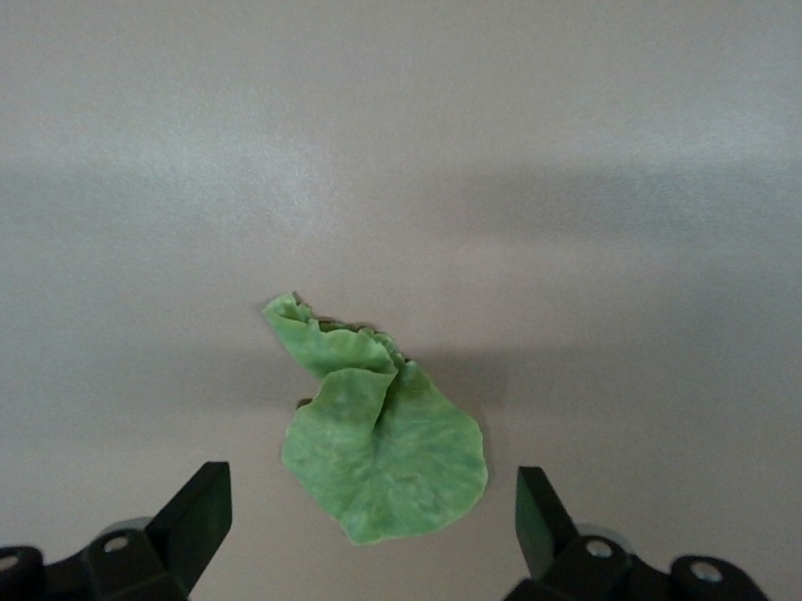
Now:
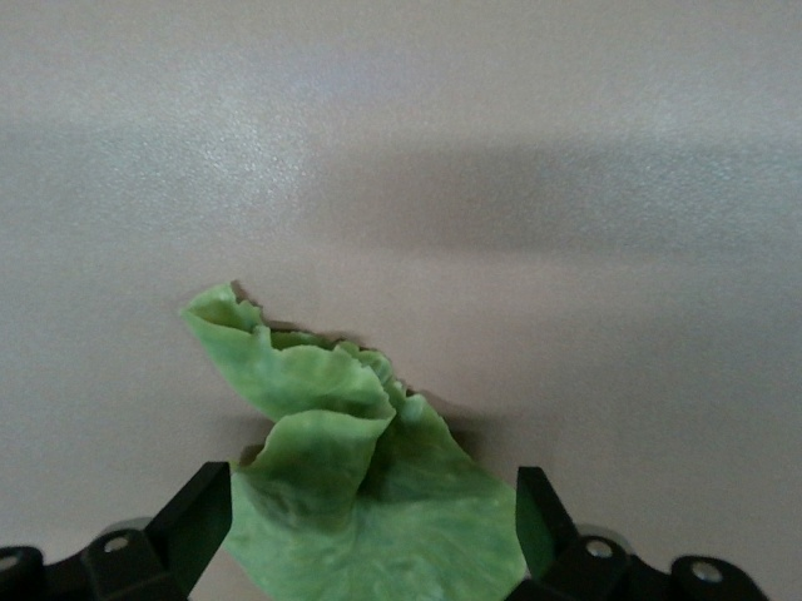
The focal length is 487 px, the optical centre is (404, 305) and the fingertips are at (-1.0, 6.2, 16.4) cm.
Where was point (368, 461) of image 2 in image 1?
[382, 402]
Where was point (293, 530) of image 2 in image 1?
[335, 447]
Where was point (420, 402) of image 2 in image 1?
[413, 366]
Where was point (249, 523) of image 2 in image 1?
[305, 449]
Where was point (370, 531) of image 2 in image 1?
[383, 453]
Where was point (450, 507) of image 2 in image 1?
[436, 436]
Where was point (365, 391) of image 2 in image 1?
[378, 358]
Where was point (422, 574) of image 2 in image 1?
[420, 484]
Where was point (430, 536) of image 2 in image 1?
[424, 458]
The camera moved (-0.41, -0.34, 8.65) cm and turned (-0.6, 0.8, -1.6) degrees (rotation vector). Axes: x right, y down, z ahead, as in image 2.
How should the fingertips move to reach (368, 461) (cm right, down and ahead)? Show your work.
In image 1: (382, 402)
Lens distortion: small
Without the rotation = (382, 402) rotated by (0.6, -0.8, 1.6) degrees = (373, 396)
Disparity in y = 396 - 461 = -65 px
Pixels from centre = 396 - 305 = 91 px
Depth = (focal length * move down - pixels from centre * move ahead) / disparity = (487 * (-0.34) - 91 * 8.65) / (-65) = (-165.58 - 787.15) / (-65) = -952.73 / (-65) = 14.7 cm
Right of the camera = (x - centre x) * depth / focal length = (368 - 404) * 14.7 / 487 = -1.1 cm
Down from the camera = (y - centre y) * depth / focal length = (461 - 305) * 14.7 / 487 = 4.7 cm
From the fingertips = (right, down, depth) - fingertips = (-1.1, 4.7, 14.7) - (-1.0, 6.2, 16.4) = (-0.1, -1.5, -1.7) cm
Between the fingers? maybe
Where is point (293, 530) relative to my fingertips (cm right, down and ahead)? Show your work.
In image 1: (335, 447)
Lens distortion: small
Without the rotation = (335, 447) rotated by (0.6, -0.8, 1.6) degrees = (324, 440)
Disparity in y = 440 - 530 = -90 px
Pixels from centre = 440 - 305 = 135 px
Depth = (focal length * move down - pixels from centre * move ahead) / disparity = (487 * (-0.34) - 135 * 8.65) / (-90) = (-165.58 - 1167.75) / (-90) = -1333.33 / (-90) = 14.8 cm
Right of the camera = (x - centre x) * depth / focal length = (293 - 404) * 14.8 / 487 = -3.4 cm
Down from the camera = (y - centre y) * depth / focal length = (530 - 305) * 14.8 / 487 = 6.8 cm
From the fingertips = (right, down, depth) - fingertips = (-3.4, 6.8, 14.8) - (-1.0, 6.2, 16.4) = (-2.4, 0.6, -1.6) cm
Between the fingers? maybe
